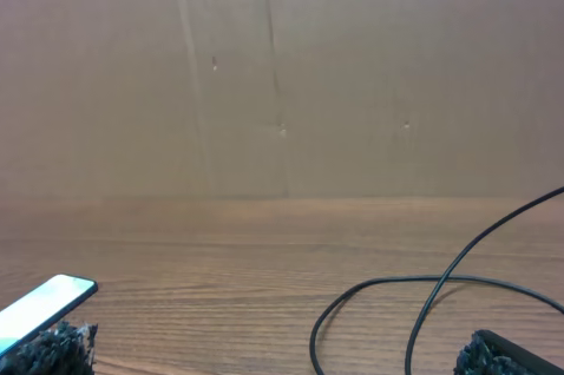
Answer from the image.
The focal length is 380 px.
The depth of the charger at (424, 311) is 36.0 centimetres.
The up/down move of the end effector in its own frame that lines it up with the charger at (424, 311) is 16.5 centimetres down.
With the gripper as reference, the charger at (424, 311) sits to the right.
